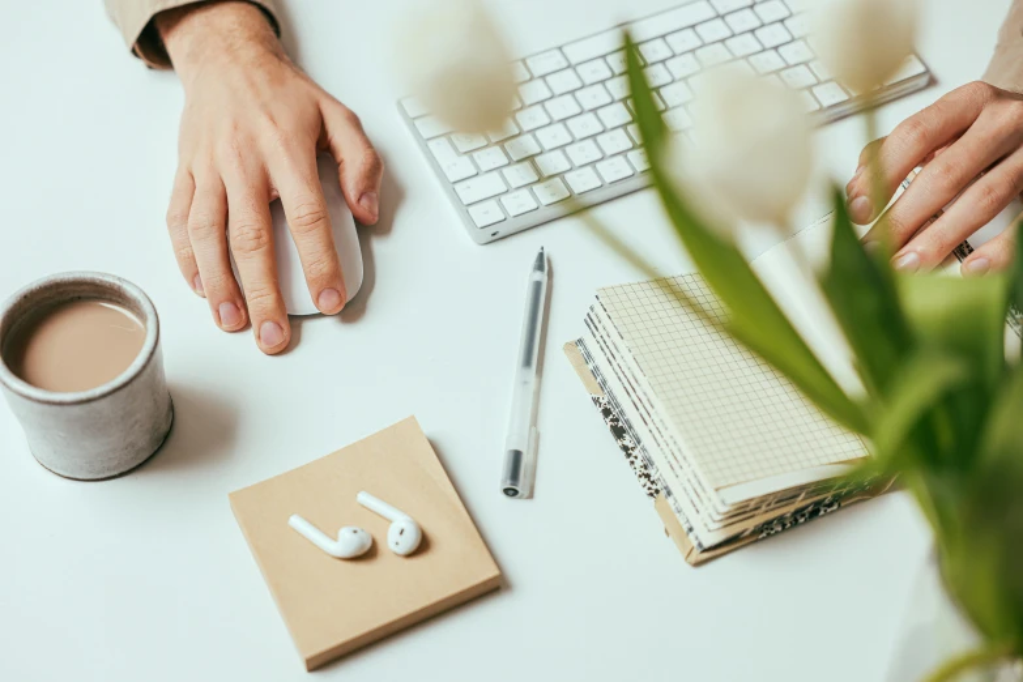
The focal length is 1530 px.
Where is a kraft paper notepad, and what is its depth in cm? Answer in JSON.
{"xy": [376, 576], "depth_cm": 72.5}
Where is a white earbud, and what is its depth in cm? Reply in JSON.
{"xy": [337, 546], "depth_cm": 72.7}
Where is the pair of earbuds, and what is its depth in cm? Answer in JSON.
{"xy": [359, 537], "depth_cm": 72.8}
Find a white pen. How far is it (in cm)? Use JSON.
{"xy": [527, 387], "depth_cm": 80.2}
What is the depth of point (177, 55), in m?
0.93
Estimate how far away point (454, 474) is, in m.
0.78
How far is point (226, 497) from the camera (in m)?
0.76
